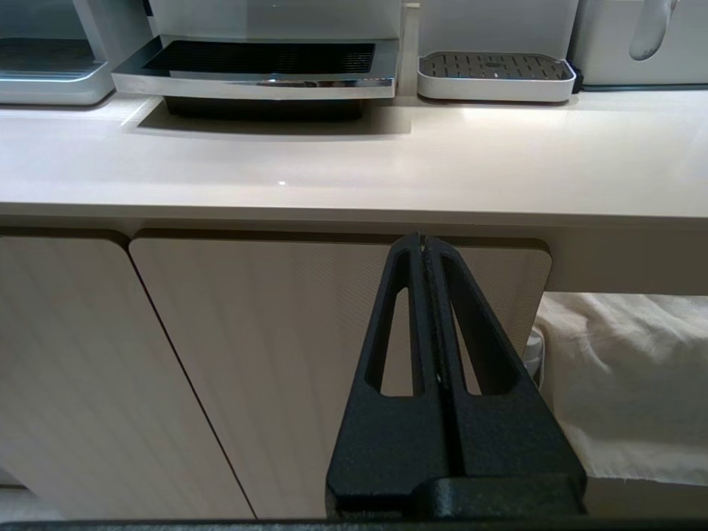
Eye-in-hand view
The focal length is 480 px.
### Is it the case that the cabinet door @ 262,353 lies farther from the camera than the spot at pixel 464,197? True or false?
True

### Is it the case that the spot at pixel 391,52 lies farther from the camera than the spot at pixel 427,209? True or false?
True

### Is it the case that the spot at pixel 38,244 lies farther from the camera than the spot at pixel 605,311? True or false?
False

